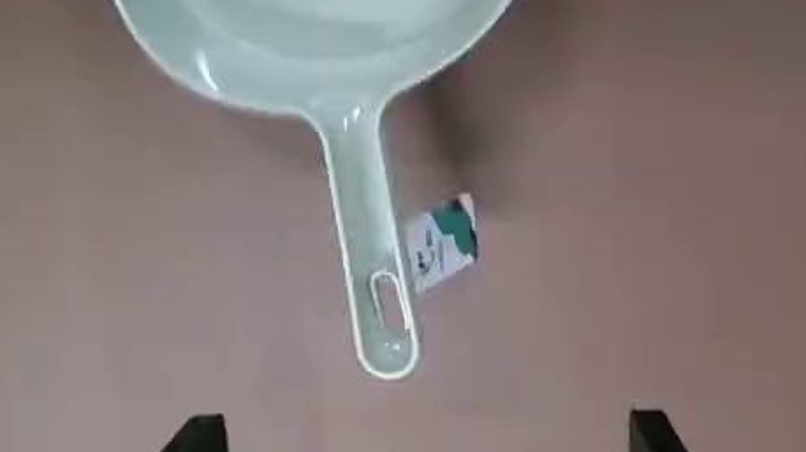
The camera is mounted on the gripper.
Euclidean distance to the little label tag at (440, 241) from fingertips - 22.0 centimetres
